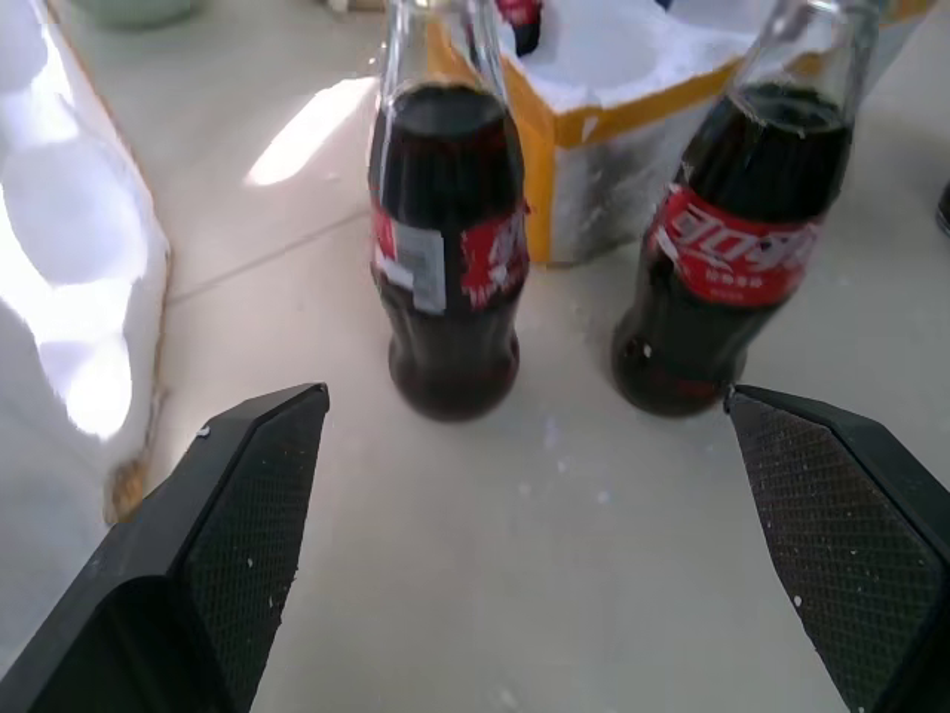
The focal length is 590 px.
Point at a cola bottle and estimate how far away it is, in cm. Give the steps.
Pixel: (731, 238)
Opposite edges: (679, 167), (819, 233)
Size in the image = sqrt((819 - 679)**2 + (233 - 167)**2) = 155 px
Actual size ~ 4.8 cm
Depth = focal length * actual size / size in the image = 590 * 4.8 / 155 = 18.3 cm
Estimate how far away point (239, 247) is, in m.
0.316
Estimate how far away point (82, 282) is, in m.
0.232
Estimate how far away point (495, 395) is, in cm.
25.3
